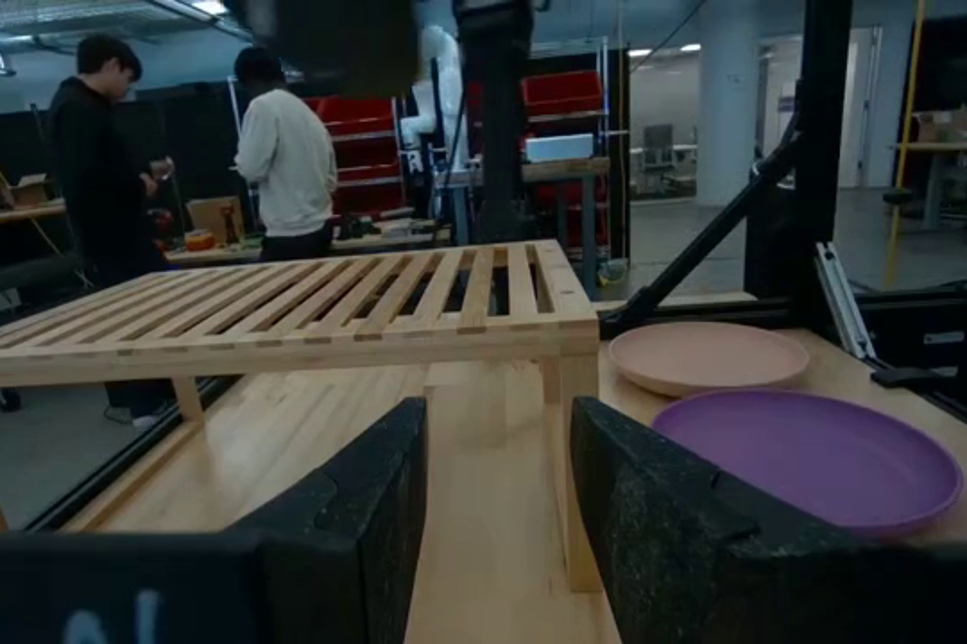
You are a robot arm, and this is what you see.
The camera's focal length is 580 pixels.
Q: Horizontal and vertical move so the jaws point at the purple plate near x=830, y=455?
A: right: 27.4 centimetres and down: 18.7 centimetres
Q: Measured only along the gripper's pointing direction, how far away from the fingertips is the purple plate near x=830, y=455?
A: 28.5 centimetres
